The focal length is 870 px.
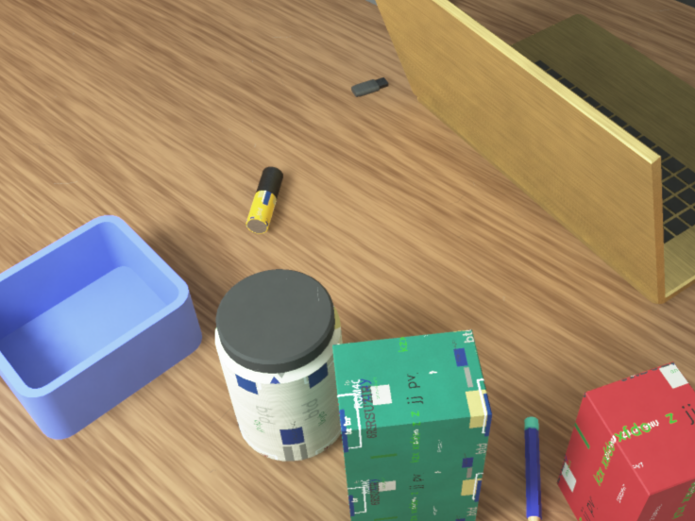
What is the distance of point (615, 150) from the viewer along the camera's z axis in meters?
0.592

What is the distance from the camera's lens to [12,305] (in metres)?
0.737

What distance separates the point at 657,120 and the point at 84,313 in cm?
58.6

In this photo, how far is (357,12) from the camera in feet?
3.422

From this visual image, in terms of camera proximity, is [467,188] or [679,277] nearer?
[679,277]

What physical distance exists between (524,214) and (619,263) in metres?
0.109

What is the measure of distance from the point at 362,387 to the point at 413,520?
5.58 inches

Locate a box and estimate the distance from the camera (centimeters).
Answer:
(644, 463), 51.2 centimeters

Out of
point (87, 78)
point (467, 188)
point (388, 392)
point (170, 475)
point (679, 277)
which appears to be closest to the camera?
point (388, 392)

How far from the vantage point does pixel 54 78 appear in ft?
3.239

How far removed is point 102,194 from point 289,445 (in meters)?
0.360

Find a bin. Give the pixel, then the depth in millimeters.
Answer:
(81, 319), 760 millimeters

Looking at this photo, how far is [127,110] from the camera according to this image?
94.5 cm

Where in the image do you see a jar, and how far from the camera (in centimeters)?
[280,362], 56.5 centimeters

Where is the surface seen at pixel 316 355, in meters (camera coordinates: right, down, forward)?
(-0.020, 0.063, 0.578)

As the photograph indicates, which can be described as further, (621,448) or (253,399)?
(253,399)

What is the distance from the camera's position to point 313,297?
0.596m

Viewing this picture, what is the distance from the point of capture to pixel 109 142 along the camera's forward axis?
0.913 meters

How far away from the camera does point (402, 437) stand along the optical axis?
0.514m

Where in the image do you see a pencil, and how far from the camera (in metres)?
[533,475], 0.638 metres

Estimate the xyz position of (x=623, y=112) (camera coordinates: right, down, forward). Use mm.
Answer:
(281, -150, 888)
